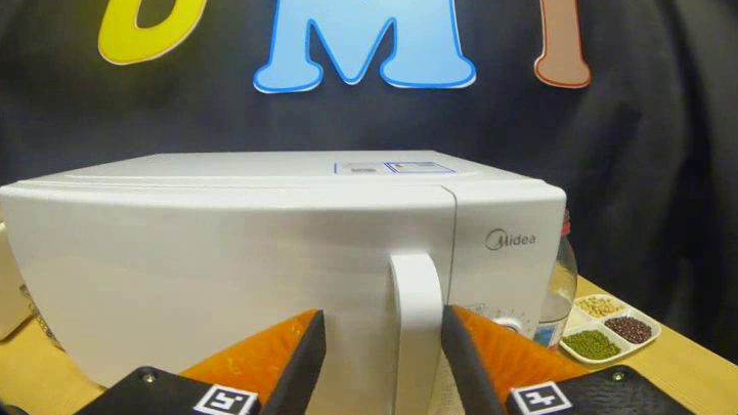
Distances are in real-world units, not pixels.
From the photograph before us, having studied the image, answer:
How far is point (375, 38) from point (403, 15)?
0.215ft

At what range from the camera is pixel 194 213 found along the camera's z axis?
5.93 inches

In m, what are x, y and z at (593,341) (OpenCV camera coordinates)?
(0.264, 0.194, 0.308)

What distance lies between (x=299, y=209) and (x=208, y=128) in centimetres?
43.4

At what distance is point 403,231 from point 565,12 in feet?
2.00

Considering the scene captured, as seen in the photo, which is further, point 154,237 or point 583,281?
point 583,281

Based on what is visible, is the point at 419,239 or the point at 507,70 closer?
the point at 419,239

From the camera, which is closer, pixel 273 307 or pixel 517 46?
pixel 273 307

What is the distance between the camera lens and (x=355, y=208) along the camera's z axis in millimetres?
157

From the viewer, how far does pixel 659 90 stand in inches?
17.50

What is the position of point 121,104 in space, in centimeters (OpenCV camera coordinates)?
(-46.7, -20.6, 47.1)

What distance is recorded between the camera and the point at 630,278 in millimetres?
552

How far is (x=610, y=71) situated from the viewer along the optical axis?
0.47 m

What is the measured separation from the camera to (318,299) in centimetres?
16.5

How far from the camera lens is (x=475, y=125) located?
1.619 feet

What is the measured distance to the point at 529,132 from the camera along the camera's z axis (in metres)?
0.50

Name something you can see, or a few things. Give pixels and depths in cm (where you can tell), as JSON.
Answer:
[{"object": "white microwave", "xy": [213, 281], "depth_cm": 15.9}, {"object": "door handle", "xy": [417, 337]}]

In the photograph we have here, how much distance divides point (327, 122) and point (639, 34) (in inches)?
26.56
